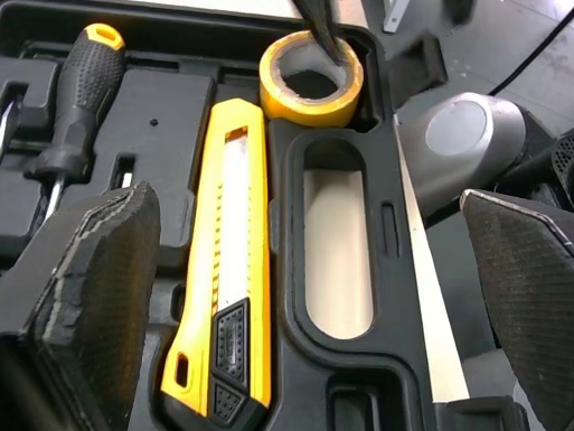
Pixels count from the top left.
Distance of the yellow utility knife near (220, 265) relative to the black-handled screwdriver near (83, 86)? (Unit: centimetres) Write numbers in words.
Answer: Eleven centimetres
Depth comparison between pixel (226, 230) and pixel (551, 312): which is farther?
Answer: Pixel (226, 230)
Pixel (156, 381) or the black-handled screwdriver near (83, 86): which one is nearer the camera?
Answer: Pixel (156, 381)
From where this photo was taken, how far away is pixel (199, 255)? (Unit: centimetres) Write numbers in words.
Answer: Eighteen centimetres
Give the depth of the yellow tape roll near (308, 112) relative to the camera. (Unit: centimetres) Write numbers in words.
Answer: Twenty-one centimetres
